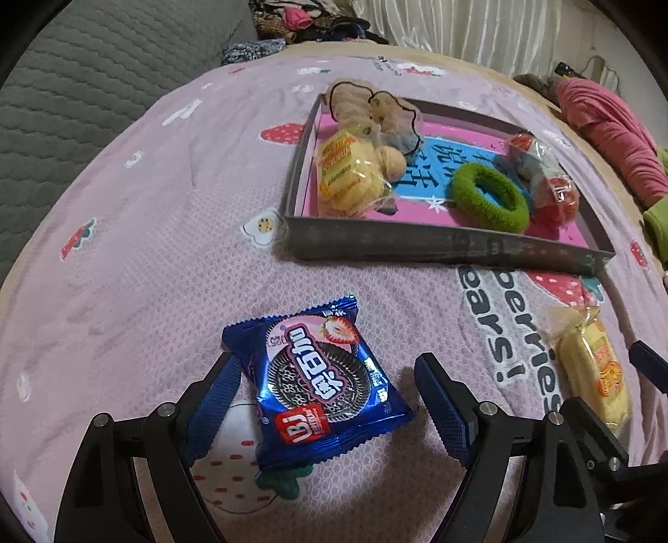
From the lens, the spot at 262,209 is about 18.5cm away.
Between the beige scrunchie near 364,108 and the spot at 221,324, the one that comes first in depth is the spot at 221,324.
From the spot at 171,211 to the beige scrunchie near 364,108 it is 20.2cm.
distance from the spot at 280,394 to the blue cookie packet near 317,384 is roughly 1.6cm
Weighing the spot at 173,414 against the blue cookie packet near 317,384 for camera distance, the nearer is the spot at 173,414.
